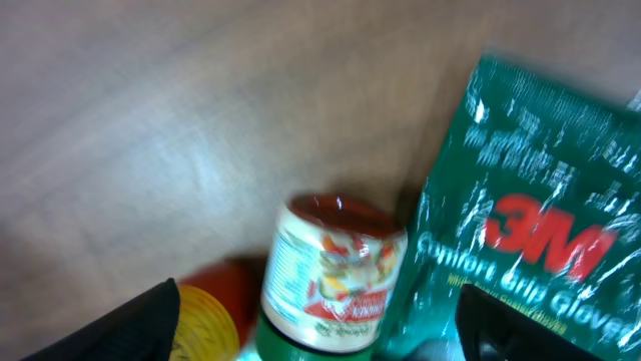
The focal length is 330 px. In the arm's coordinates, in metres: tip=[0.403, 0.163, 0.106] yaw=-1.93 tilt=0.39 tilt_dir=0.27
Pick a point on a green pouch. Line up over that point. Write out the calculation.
Green pouch: pixel (524, 230)
Where the gripper would land: (345, 243)
Error right in the image ≈ 0.086 m
Error up in the image ≈ 0.001 m
Image right, in the arm's axes = (cos(yaw), sin(yaw)) = (cos(-1.93), sin(-1.93)) = (-0.352, -0.936)
Image up, in the arm's axes = (-sin(yaw), cos(yaw)) = (0.936, -0.352)
Move = error right × image right + error up × image up = 0.086 × (-0.352, -0.936) + 0.001 × (0.936, -0.352) = (-0.029, -0.081) m
New position = tip + move = (0.403, 0.163) + (-0.029, -0.081) = (0.374, 0.082) m
Distance to move = √((-0.029)² + (-0.081)²) = 0.086 m
Lined up already (within 0.02 m)? 0.086 ≥ 0.02, so no
